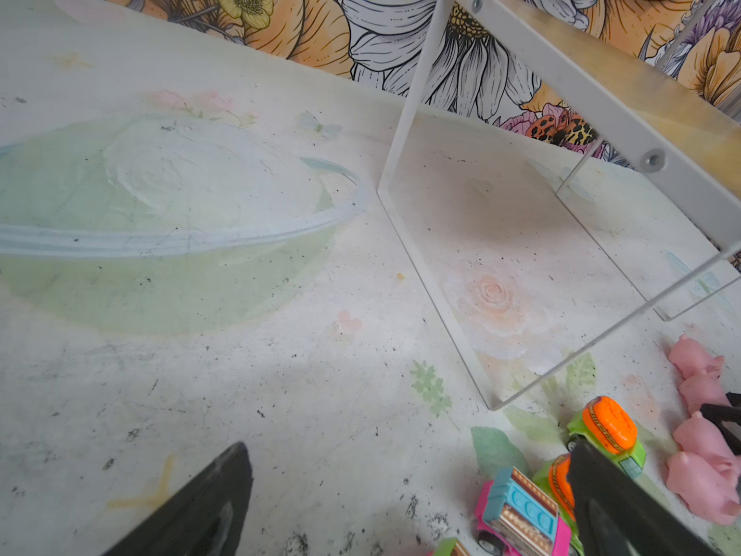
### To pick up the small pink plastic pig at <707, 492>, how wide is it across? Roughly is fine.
Around 3 centimeters across.

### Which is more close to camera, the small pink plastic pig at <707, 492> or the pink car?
That would be the pink car.

